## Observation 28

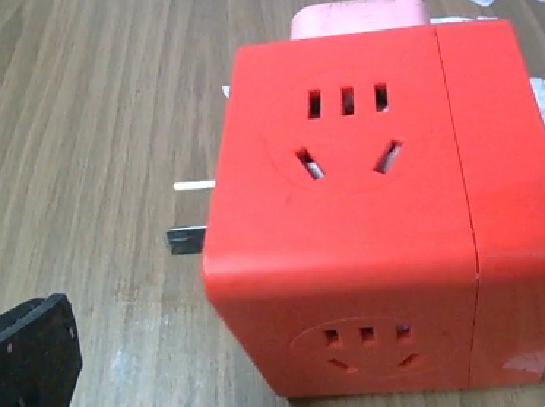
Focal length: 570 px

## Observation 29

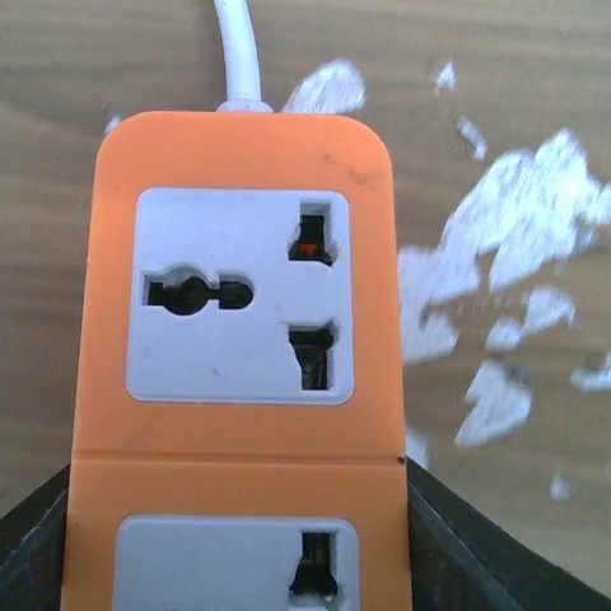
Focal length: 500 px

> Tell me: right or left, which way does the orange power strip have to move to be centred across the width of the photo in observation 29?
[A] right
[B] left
[A] right
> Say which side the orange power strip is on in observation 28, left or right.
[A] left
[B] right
[B] right
